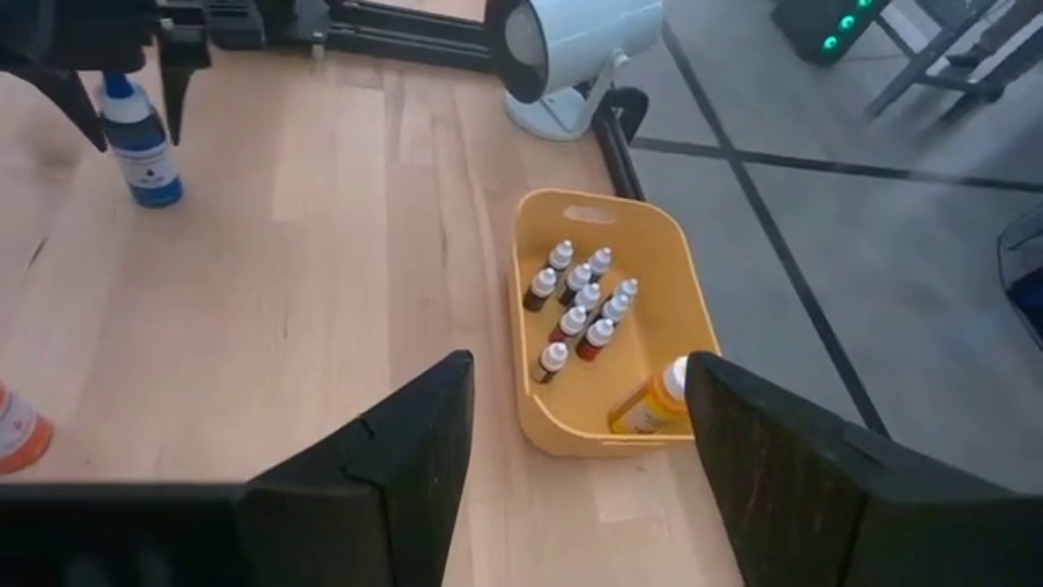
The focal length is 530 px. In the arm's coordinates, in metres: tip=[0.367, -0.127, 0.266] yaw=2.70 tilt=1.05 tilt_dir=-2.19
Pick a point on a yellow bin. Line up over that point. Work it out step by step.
Yellow bin: pixel (649, 245)
Spot straight below the gripper: below the image
Offset right in the image ≈ 0.166 m
Offset up in the image ≈ 0.261 m
Image right, in the arm's axes = (cos(yaw), sin(yaw)) = (cos(2.70), sin(2.70)) = (-0.904, 0.427)
Image up, in the arm's axes = (-sin(yaw), cos(yaw)) = (-0.427, -0.904)
Move = offset right · image right + offset up · image up = 0.166 · (-0.904, 0.427) + 0.261 · (-0.427, -0.904) = (-0.262, -0.165) m
Goal = tip + move = (0.367, -0.127) + (-0.262, -0.165) = (0.105, -0.292) m
Length of the move = √((-0.262)² + (-0.165)²) = 0.310 m
Already lined up (within 0.02 m)? 0.310 ≥ 0.02, so no
